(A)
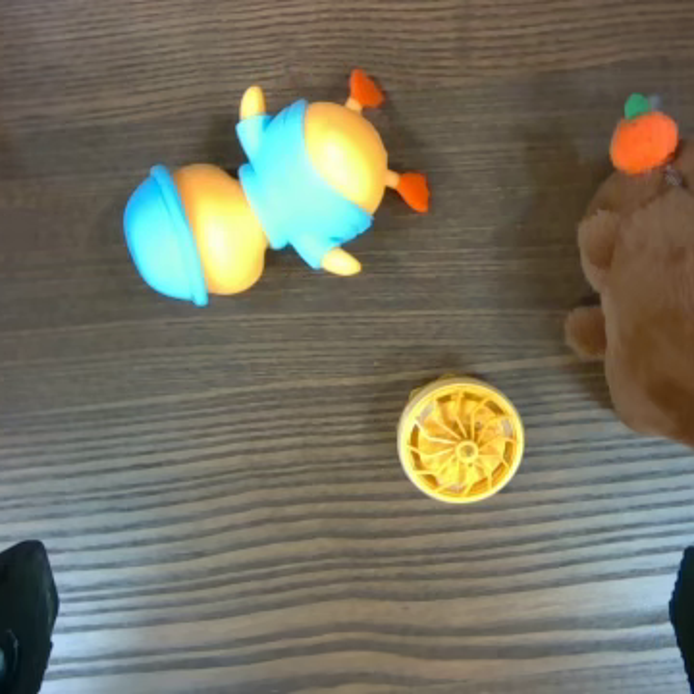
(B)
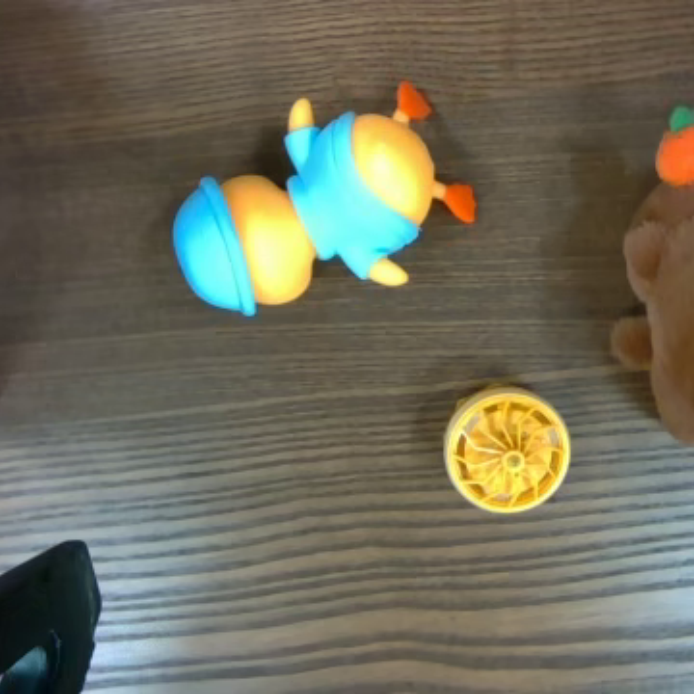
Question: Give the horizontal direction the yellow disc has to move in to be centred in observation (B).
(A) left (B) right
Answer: A

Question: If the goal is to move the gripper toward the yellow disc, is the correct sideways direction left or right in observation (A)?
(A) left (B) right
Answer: B

